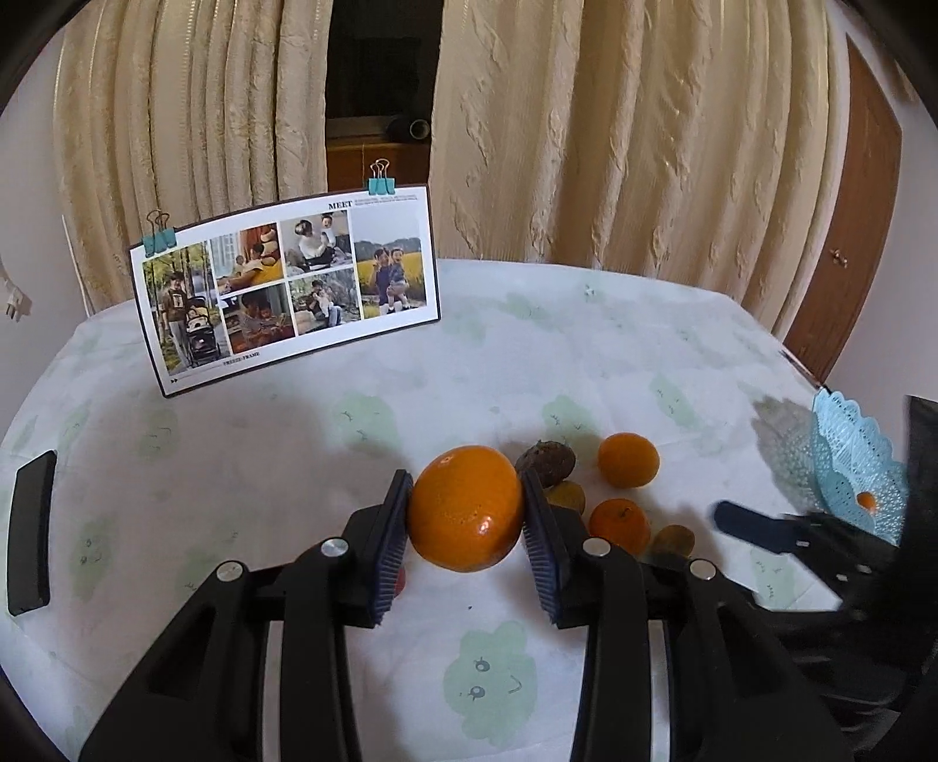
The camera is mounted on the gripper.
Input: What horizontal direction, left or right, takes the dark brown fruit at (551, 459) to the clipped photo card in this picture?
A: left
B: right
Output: A
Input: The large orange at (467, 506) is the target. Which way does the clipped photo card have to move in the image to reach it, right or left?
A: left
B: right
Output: B
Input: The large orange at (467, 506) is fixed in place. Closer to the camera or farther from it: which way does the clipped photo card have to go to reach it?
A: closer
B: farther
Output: A
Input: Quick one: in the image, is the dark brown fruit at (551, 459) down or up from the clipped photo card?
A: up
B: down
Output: B
